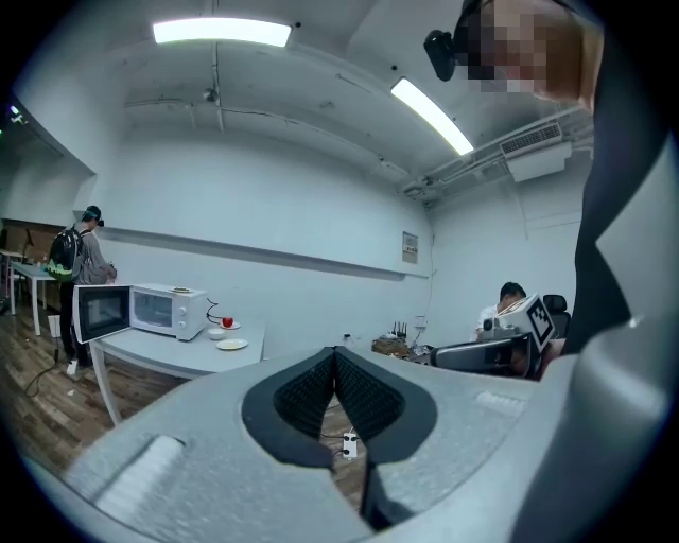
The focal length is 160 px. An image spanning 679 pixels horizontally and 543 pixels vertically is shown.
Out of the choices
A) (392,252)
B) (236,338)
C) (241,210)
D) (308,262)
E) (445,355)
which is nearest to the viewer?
(445,355)

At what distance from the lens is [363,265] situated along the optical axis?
2371 mm

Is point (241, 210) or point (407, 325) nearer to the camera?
point (241, 210)

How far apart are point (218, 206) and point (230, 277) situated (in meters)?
0.86

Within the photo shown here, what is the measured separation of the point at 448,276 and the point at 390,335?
5.162ft

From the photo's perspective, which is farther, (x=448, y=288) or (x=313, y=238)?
(x=448, y=288)

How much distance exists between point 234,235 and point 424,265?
3.26 meters

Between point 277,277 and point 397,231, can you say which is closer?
point 277,277

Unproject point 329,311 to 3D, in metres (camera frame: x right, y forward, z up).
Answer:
(-0.117, 2.235, -0.588)

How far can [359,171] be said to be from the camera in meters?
2.43

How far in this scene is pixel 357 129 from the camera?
1875 millimetres

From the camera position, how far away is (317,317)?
2162mm

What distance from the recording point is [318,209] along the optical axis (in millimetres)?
2100

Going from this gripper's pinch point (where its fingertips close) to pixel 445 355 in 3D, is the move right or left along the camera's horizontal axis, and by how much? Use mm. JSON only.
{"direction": "right", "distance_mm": 118}

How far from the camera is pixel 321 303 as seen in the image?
219.3cm

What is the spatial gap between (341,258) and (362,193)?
114.9 centimetres

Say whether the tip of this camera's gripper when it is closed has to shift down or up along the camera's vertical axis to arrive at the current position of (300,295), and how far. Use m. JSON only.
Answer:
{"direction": "down", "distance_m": 0.282}

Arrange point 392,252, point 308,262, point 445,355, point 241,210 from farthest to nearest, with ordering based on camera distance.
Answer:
point 392,252 → point 308,262 → point 241,210 → point 445,355

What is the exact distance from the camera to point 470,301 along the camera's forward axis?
7.270ft

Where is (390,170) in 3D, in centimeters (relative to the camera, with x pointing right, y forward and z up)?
(90.8, 240.1, 170.5)

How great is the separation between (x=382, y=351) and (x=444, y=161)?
3331 mm

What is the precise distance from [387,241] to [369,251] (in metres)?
0.44

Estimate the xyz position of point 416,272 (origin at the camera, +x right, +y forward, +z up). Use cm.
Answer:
(150.9, 288.9, -3.8)

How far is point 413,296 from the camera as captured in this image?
2933 mm

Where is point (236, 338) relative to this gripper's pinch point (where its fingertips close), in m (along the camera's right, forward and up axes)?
(-0.640, 0.747, -0.376)

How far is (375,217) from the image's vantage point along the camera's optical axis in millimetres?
2512

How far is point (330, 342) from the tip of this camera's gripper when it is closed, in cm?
234.1
